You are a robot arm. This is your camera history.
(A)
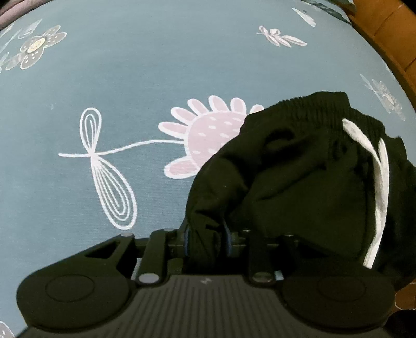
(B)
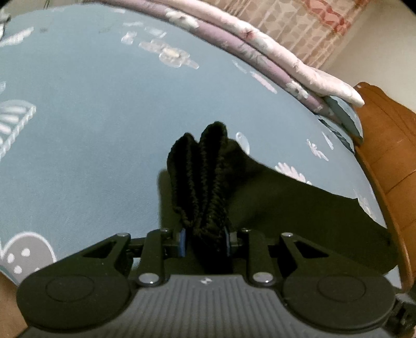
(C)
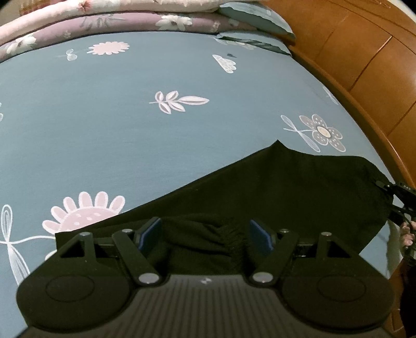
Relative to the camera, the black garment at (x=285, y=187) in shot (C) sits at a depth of 12.1 in.
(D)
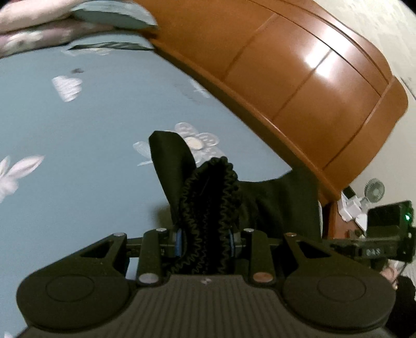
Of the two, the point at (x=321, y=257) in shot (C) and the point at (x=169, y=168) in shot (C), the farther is the point at (x=169, y=168) in shot (C).
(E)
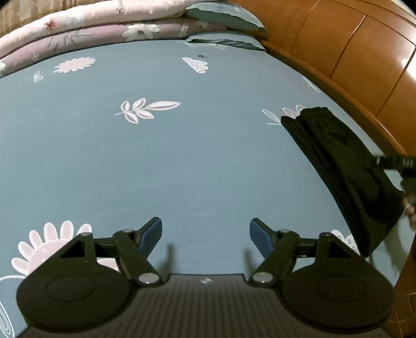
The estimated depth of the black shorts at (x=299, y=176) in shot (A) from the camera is 5.7 in.
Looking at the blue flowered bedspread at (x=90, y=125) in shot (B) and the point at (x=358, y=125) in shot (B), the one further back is the point at (x=358, y=125) in shot (B).
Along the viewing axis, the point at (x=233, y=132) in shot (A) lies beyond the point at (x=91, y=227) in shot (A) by 2.2 in.
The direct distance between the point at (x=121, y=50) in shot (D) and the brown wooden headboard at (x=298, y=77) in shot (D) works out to 28.1 in.
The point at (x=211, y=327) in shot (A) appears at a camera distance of 1.5 in.
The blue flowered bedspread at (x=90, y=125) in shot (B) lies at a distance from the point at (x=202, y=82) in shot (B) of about 11.9 in.
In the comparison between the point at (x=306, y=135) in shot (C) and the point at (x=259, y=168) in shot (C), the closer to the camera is the point at (x=259, y=168) in shot (C).
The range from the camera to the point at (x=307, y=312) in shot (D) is 1.6 in.
